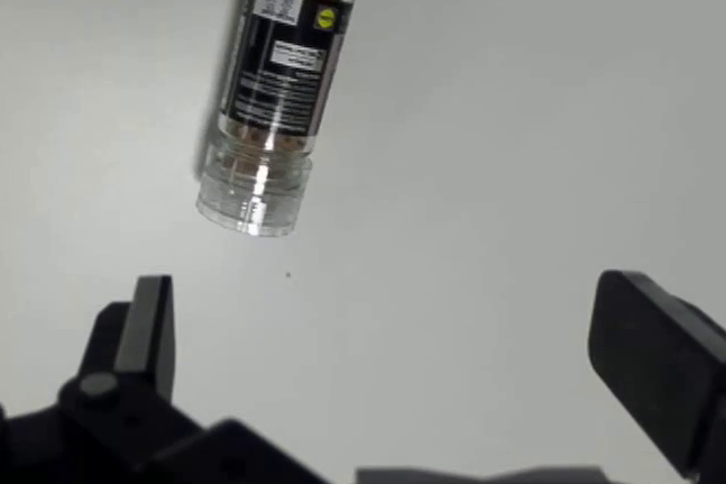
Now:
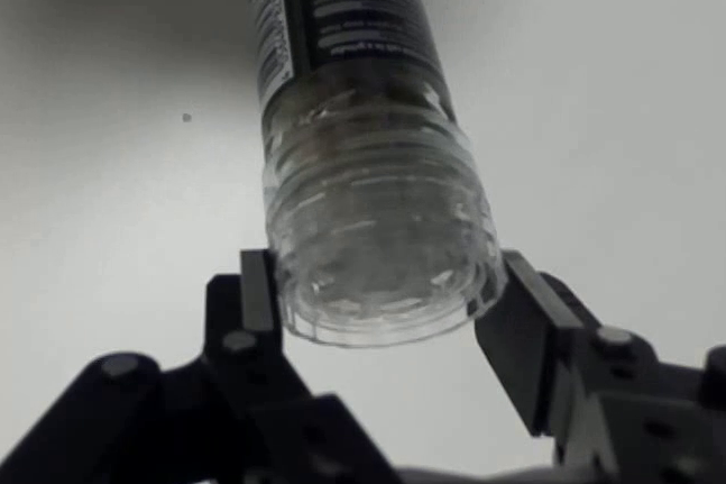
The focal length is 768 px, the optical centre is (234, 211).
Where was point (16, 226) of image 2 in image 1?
hidden
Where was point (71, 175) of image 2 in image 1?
[205, 299]
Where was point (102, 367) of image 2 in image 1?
on the gripper
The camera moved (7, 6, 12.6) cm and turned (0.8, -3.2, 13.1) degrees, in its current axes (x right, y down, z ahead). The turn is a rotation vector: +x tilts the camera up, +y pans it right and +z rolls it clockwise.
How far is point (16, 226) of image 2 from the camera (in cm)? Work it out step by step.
In image 1: hidden, so can't triangulate
Depth by eye ~ 25.3 cm
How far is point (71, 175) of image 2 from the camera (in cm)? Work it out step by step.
In image 1: (205, 299)
Lens distortion: small
With the camera's turn undone = (205, 299) rotated by (-0.8, 3.2, -13.1) degrees = (269, 309)
Disparity in x = 269 - 71 = 198 px
Pixels from centre = 269 - 234 = 35 px
Depth = (focal length * move right - pixels from centre * move ahead) / disparity = (768 * 7 - 35 * 12.6) / 198 = (5376 - 441) / 198 = 4935 / 198 = 24.9 cm
